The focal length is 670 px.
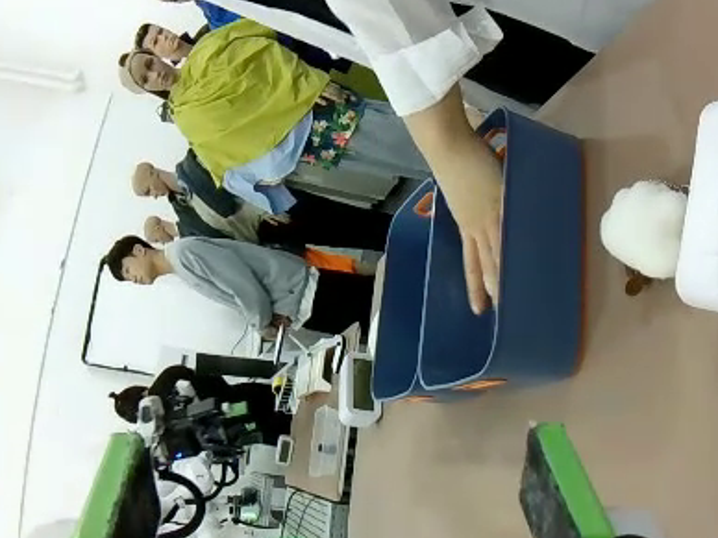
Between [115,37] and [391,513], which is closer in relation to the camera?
[391,513]

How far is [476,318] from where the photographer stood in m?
0.779

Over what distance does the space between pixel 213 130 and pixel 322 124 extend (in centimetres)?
38.7

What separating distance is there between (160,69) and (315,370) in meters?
1.326

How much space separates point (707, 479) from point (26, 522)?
15.074ft

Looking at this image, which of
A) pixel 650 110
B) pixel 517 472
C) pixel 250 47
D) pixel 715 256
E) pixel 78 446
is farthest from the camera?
pixel 78 446

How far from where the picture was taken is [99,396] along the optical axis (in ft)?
14.205

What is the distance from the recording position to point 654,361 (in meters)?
0.502

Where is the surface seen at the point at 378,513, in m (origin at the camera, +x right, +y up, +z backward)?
(0.032, -0.438, -1.149)

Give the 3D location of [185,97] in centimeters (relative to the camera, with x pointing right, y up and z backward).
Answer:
(-61.0, 59.9, -224.5)

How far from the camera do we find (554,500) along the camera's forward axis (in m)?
0.111

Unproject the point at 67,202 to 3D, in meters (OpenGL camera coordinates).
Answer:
(-2.111, 0.473, -4.526)

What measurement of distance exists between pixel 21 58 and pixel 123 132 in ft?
3.255

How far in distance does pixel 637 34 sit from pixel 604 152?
0.410 ft

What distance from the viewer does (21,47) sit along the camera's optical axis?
168.99 inches

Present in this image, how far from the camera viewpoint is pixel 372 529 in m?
1.160

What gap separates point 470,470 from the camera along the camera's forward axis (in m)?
0.809

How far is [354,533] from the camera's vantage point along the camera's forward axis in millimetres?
1275

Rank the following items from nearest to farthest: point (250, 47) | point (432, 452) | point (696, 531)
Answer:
point (696, 531)
point (432, 452)
point (250, 47)

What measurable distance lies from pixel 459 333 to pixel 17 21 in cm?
452.4

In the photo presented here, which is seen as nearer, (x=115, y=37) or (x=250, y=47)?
(x=250, y=47)

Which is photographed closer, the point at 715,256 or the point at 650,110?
the point at 715,256

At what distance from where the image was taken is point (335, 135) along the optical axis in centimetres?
223.5
